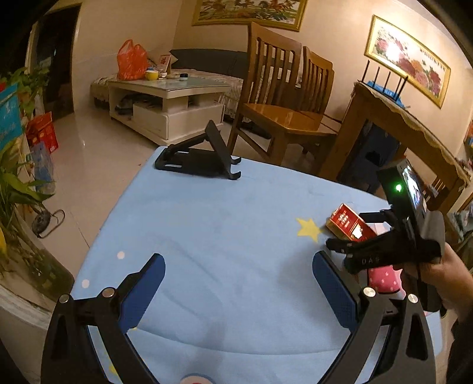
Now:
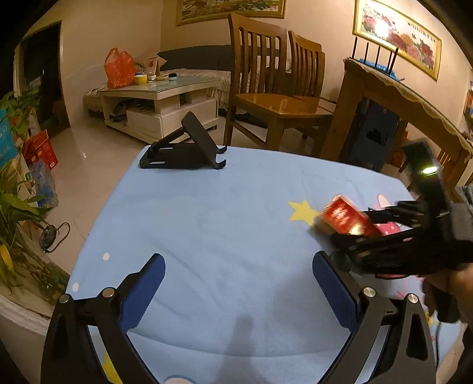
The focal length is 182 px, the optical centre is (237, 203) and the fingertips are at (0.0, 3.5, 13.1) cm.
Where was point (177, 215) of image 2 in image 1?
[194, 220]
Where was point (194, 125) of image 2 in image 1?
[215, 134]
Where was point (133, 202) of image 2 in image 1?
[149, 203]
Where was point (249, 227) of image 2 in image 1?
[261, 238]
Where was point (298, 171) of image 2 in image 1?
[306, 190]
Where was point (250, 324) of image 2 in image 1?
[260, 324]
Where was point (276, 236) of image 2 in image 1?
[285, 247]
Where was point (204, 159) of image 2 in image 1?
[220, 168]
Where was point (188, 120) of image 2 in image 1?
[210, 129]
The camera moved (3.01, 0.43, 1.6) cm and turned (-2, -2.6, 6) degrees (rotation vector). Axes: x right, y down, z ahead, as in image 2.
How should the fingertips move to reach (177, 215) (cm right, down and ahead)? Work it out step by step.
In image 1: (194, 220)
Lens distortion: too large to triangulate
Depth by eye ~ 20.6 cm
Right of the camera ~ -7.1 cm
Down from the camera ~ 1.5 cm
From the fingertips = (right, down, depth) - fingertips = (-7.1, 1.5, 20.6) - (0.0, 3.5, 13.1) = (-7.1, -2.0, 7.5) cm
Would the fingertips close on that exact spot? no
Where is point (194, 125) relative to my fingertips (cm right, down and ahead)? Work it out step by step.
In image 1: (215, 134)
Lens distortion: too large to triangulate
Depth by eye ~ 25.5 cm
Right of the camera ~ -6.7 cm
Down from the camera ~ -12.0 cm
From the fingertips = (right, down, depth) - fingertips = (-6.7, -12.0, 25.5) - (0.0, 3.5, 13.1) = (-6.7, -15.5, 12.4) cm
Would the fingertips close on that exact spot? no
